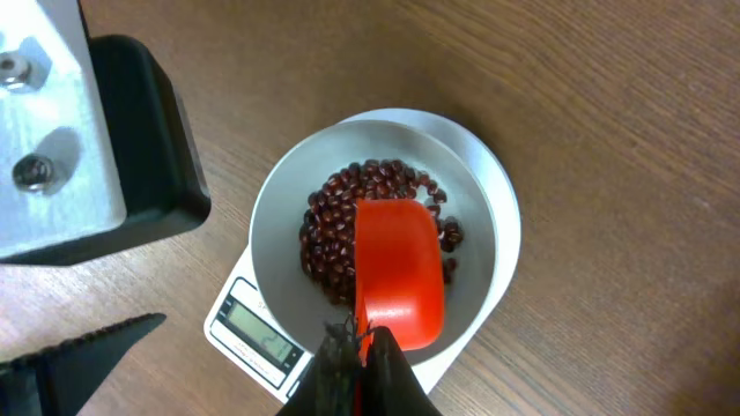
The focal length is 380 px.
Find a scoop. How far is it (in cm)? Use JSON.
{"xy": [399, 301], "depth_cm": 12.8}
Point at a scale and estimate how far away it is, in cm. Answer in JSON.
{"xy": [245, 334], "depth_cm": 26.6}
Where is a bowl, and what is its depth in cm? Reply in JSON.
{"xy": [355, 140], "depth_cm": 19.5}
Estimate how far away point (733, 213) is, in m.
0.219
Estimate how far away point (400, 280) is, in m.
0.128
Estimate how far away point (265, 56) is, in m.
0.277
